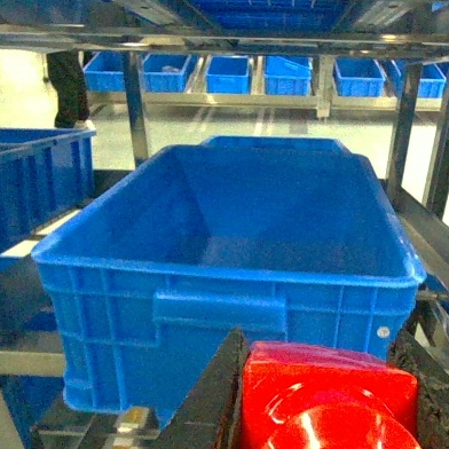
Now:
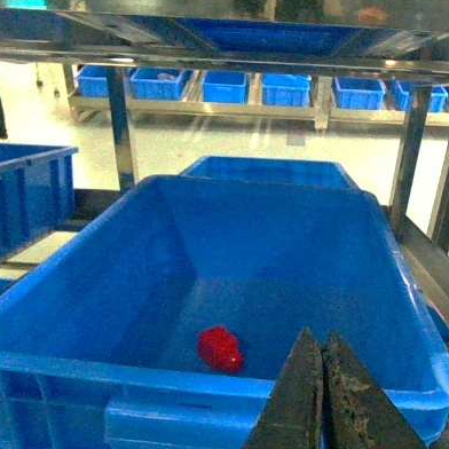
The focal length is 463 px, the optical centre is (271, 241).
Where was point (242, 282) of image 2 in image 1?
[251, 241]
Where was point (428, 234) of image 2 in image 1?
[422, 202]
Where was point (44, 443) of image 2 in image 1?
[104, 332]
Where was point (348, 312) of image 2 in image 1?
[346, 262]
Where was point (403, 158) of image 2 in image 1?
[397, 137]
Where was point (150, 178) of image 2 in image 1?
[168, 147]
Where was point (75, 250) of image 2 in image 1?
[113, 197]
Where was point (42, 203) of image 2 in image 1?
[66, 180]
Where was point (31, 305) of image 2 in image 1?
[84, 235]
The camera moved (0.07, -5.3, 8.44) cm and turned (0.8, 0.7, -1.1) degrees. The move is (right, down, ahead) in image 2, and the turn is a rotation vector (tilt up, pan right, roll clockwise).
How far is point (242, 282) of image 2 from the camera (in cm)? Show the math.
Same point in image 1: (251, 241)
Lens distortion: small
With the camera's turn undone = (251, 241) rotated by (-0.8, -0.7, 1.1) degrees = (245, 247)
Shift in y = 247 - 282 = -35 px
Pixels from centre = 247 - 241 = 6 px
Depth = (focal length × move down - pixels from centre × move ahead) / shift = (463 × (-5.3) - 6 × 8.44) / (-35) = (-2453.9 - 50.64) / (-35) = -2504.54 / (-35) = 71.6 cm
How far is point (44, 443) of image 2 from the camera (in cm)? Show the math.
Same point in image 1: (104, 332)
Lens distortion: small
With the camera's turn undone = (104, 332) rotated by (-0.8, -0.7, 1.1) degrees = (95, 336)
Shift in y = 336 - 443 = -107 px
Pixels from centre = 336 - 241 = 95 px
Depth = (focal length × move down - pixels from centre × move ahead) / shift = (463 × (-5.3) - 95 × 8.44) / (-107) = (-2453.9 - 801.8) / (-107) = -3255.7 / (-107) = 30.4 cm
